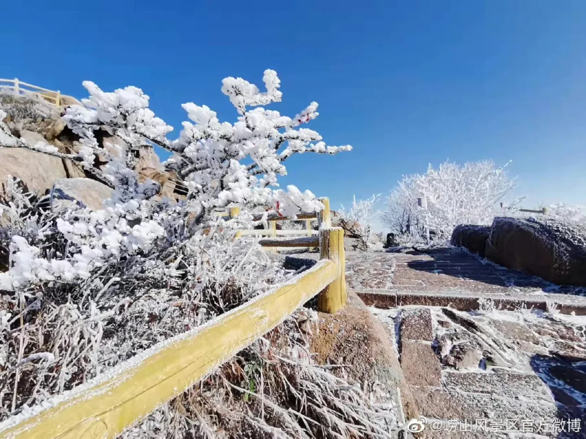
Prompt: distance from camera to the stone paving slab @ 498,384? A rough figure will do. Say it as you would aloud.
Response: two hundred four centimetres

